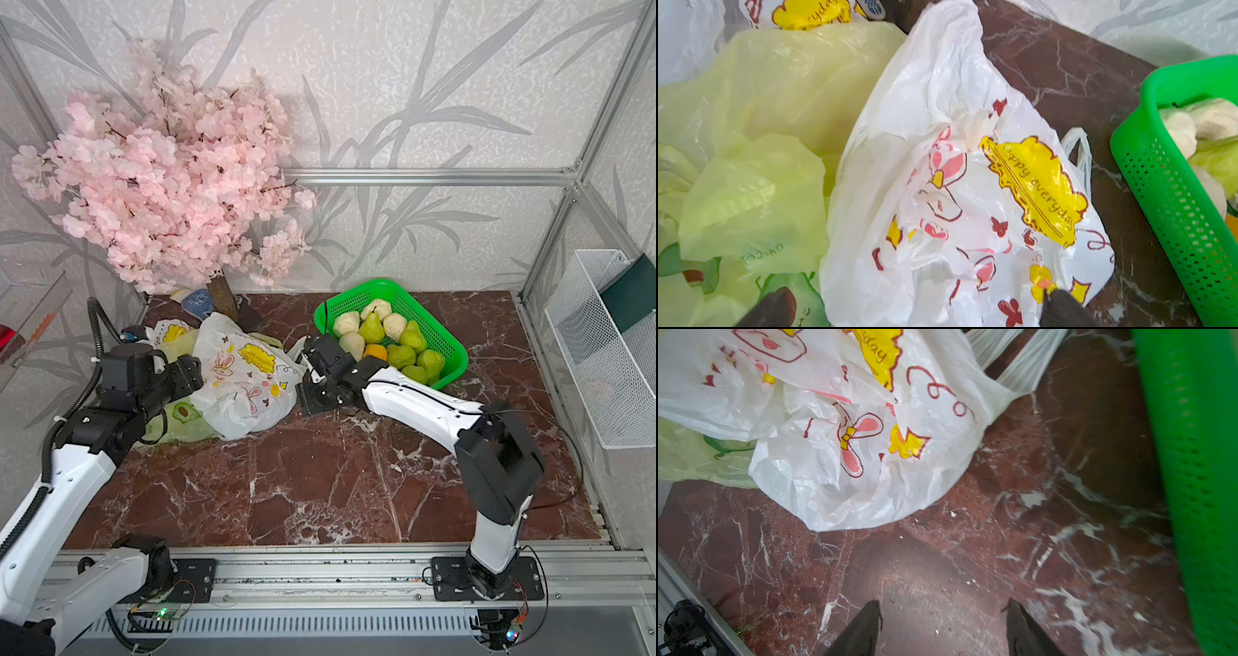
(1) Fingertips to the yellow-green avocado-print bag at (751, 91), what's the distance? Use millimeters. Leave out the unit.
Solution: 166
